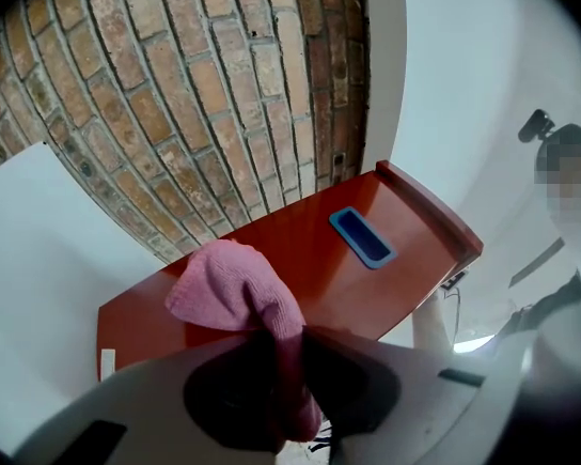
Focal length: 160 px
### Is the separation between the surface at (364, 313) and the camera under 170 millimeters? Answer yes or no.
yes

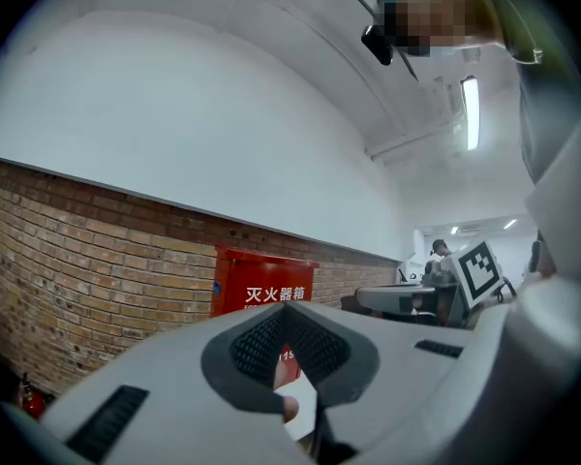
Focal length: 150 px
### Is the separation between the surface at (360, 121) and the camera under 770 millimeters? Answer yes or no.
no

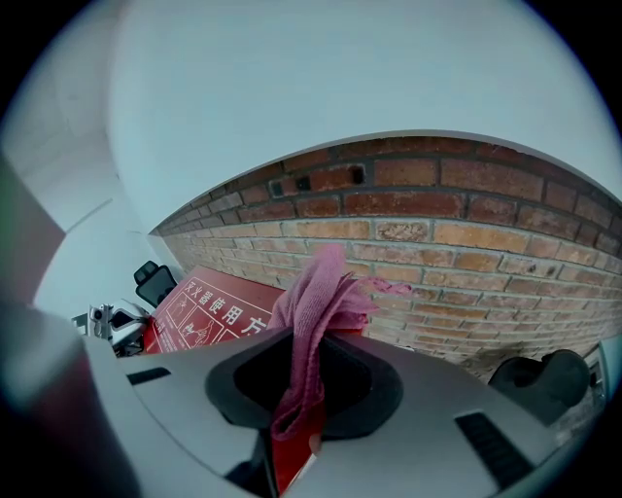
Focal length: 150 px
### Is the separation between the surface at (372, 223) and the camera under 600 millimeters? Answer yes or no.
yes

